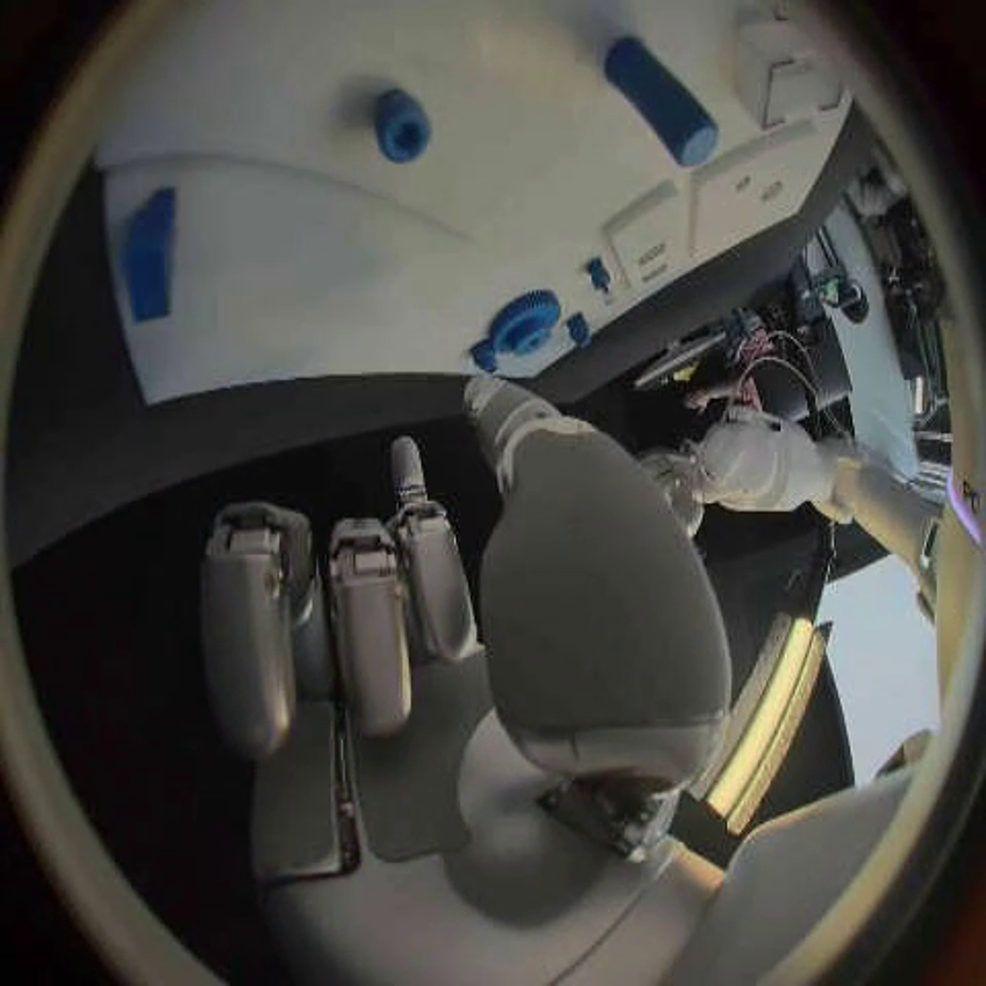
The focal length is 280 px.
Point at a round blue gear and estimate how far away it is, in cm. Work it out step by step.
Position in the image: (522, 327)
Edges: (493, 346), (558, 302)
Size in pixels = √((558 - 493)² + (346 - 302)²) = 78 px
Physical size ≈ 5.9 cm
Distance from the camera = focal length · physical size / size in pixels = 280 · 5.9 / 78 = 21.2 cm
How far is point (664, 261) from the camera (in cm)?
18.1
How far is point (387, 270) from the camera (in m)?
0.11
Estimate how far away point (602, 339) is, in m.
0.36
